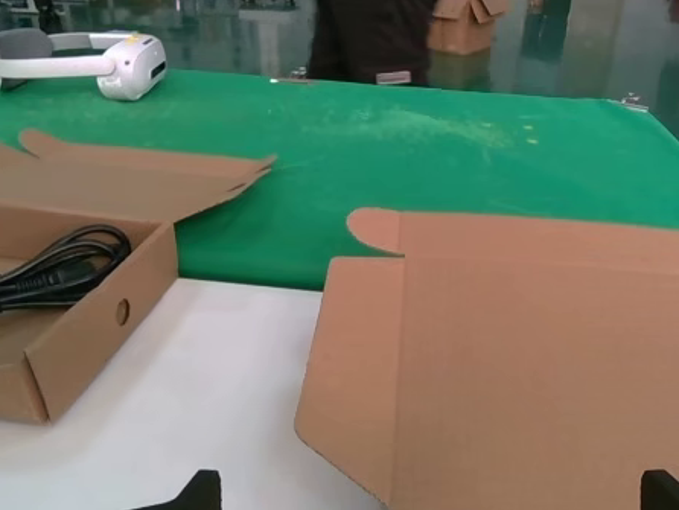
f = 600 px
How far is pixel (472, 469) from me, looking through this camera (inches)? It's roughly 10.1 inches from the lens.
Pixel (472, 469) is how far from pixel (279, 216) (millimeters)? That's roughly 364 millimeters.
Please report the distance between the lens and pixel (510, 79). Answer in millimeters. Maybe 3223 millimeters.
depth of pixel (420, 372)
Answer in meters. 0.302 meters or so.
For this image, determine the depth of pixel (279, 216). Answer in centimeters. Close to 57.7 centimeters.
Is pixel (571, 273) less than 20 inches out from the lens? Yes
